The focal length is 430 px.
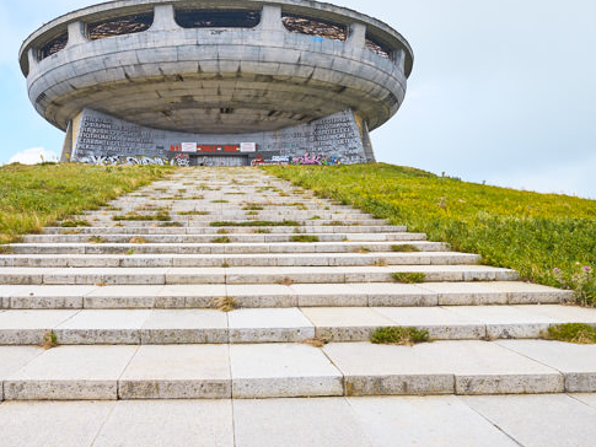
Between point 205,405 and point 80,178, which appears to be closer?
point 205,405

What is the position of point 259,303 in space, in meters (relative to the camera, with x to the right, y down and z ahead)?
(-0.52, 1.00, 5.40)

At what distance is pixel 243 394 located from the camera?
3.54m

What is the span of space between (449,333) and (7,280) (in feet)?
19.4

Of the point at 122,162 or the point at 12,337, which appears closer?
the point at 12,337

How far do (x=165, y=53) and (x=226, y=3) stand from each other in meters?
5.13

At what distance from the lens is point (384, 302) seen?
5.78m

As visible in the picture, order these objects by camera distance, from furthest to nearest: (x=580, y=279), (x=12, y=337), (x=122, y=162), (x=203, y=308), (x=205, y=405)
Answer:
(x=122, y=162), (x=580, y=279), (x=203, y=308), (x=12, y=337), (x=205, y=405)

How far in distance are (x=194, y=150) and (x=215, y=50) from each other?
429 inches

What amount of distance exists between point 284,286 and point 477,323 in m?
2.37

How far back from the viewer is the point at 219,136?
3586 cm

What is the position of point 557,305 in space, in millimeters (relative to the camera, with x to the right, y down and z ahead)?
(3233, 1025, 6308)

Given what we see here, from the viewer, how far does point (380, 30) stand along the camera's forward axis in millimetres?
30634

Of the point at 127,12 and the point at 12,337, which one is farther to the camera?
the point at 127,12

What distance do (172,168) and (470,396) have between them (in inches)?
753

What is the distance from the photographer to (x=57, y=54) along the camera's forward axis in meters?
25.9

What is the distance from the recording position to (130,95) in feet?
91.7

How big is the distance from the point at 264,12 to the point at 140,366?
2720 cm

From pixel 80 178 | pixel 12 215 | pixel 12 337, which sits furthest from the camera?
pixel 80 178

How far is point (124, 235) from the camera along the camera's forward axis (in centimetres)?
828

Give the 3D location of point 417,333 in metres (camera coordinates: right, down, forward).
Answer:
(1.17, 1.12, 4.79)

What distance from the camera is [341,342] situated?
15.2 ft

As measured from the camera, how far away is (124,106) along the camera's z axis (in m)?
29.3
